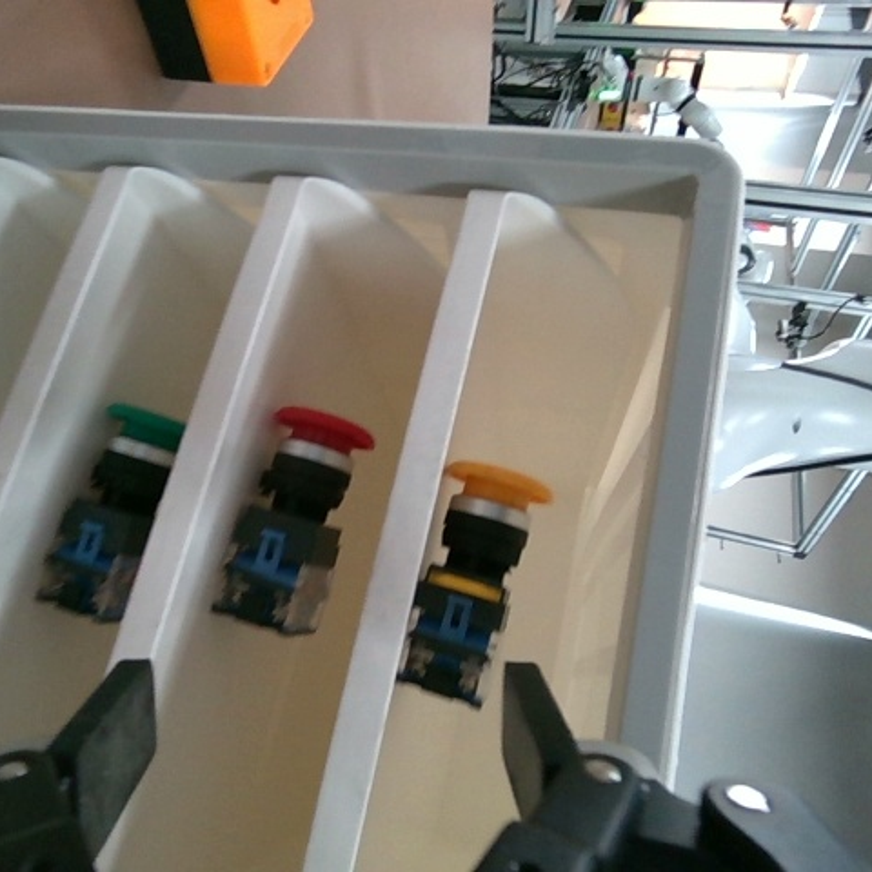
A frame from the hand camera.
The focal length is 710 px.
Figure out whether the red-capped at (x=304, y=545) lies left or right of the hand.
Left for the red-capped at (x=304, y=545).
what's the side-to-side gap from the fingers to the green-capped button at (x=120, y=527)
That's 3.2 inches left.
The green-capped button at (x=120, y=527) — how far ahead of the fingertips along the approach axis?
Around 3.6 inches forward.
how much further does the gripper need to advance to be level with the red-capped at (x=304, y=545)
The red-capped at (x=304, y=545) is 3.2 inches ahead.
